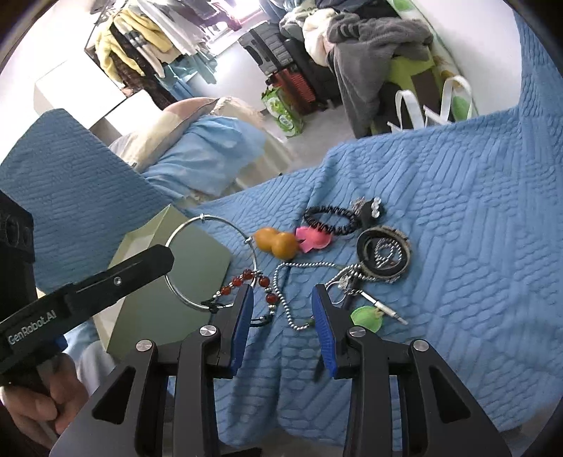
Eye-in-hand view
- Point to the blue quilted blanket.
- [457, 246]
- Check whether the camera can see a green round tag. Answer yes or no.
- yes
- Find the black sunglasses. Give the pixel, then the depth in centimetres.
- I don't see the black sunglasses anywhere in the frame.
- At which pixel can you see the box, and how far away, in centimetres?
- [148, 302], 18 cm
